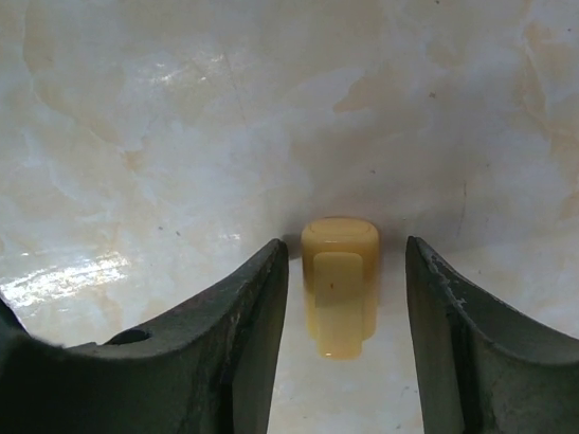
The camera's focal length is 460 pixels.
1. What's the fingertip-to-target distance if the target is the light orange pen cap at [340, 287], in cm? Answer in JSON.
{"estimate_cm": 1.6}
